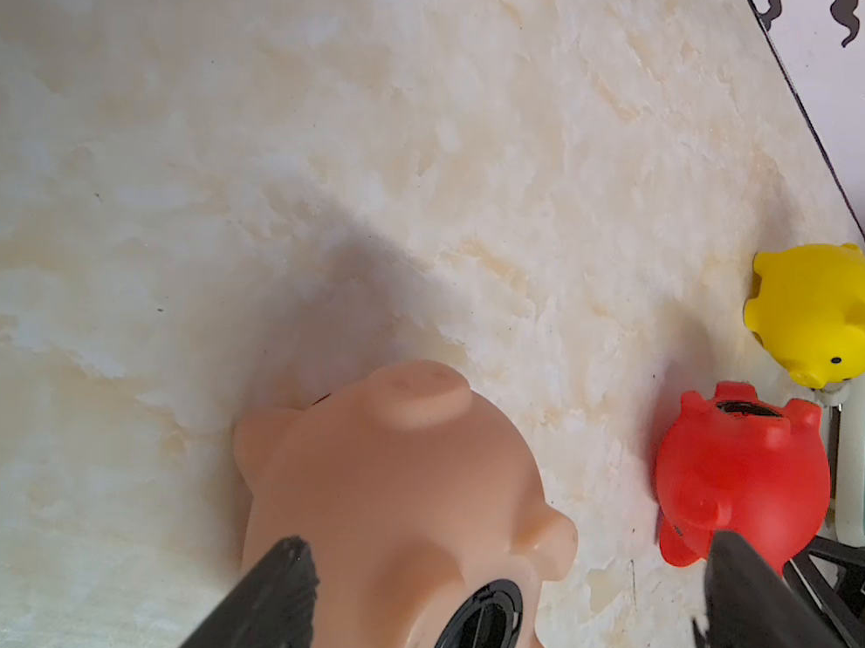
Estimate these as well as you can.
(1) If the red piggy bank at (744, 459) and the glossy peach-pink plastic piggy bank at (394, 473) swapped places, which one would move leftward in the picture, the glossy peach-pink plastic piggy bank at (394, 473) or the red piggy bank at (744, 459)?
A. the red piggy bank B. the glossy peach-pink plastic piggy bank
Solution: A. the red piggy bank
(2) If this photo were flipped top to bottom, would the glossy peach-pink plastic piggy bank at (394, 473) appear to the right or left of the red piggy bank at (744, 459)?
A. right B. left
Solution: B. left
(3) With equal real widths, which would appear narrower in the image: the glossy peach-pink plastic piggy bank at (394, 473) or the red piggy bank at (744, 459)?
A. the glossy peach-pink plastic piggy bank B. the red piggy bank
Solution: B. the red piggy bank
